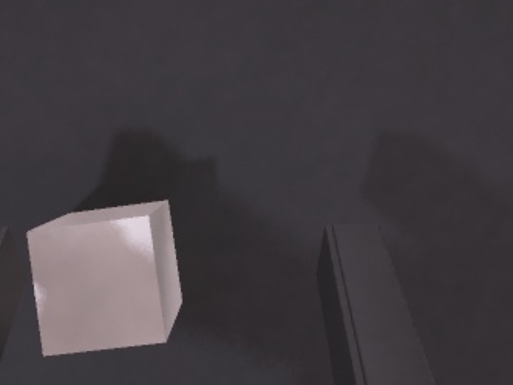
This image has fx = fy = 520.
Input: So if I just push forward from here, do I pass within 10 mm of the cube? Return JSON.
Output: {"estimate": false}
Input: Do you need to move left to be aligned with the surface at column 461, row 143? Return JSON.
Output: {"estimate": false}
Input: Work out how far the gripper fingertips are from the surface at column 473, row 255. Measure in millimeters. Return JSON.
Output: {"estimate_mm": 88}
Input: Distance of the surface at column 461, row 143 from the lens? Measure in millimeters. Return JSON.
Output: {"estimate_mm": 142}
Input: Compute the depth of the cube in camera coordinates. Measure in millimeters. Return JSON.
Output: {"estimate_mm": 119}
